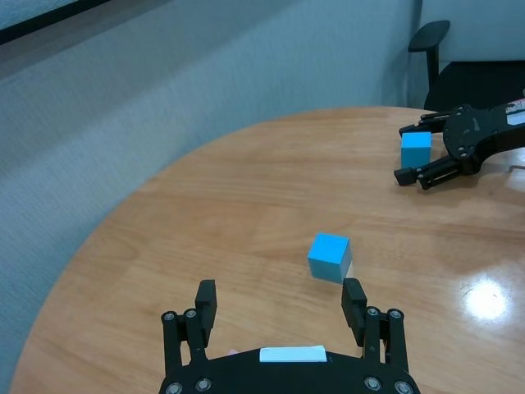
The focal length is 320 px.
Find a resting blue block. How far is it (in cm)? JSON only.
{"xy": [330, 254], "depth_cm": 28.1}
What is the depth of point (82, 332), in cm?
33.1
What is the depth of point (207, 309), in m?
0.15
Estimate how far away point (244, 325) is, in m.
0.29
